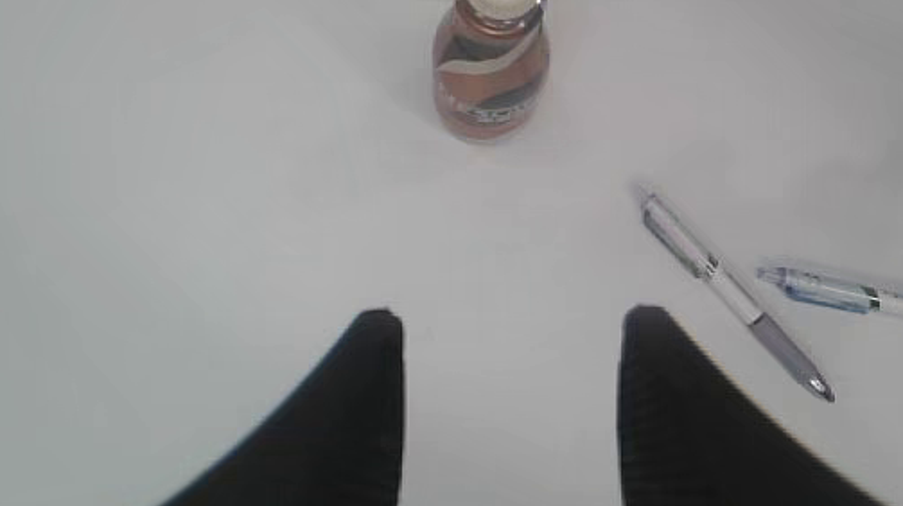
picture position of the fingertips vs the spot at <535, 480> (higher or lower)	higher
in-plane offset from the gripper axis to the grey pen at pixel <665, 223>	right 8.6 centimetres, then down 13.9 centimetres
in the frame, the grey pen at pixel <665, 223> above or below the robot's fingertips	above
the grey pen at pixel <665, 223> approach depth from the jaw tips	32.5 centimetres
